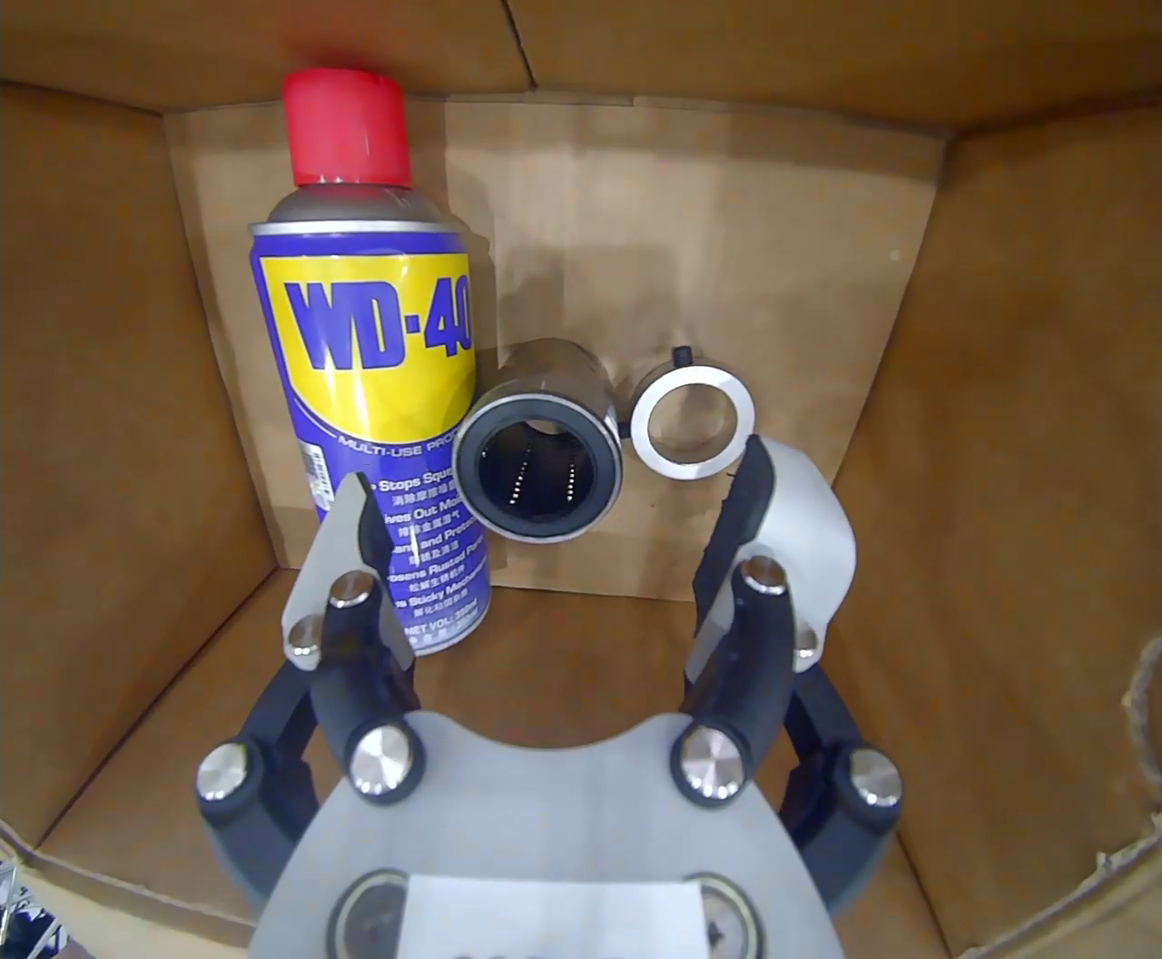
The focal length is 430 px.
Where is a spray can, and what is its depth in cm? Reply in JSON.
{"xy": [360, 271], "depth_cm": 11.2}
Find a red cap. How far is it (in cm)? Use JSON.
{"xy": [345, 118], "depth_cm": 11.1}
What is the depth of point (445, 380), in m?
0.136
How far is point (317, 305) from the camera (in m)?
0.114
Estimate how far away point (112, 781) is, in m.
0.136
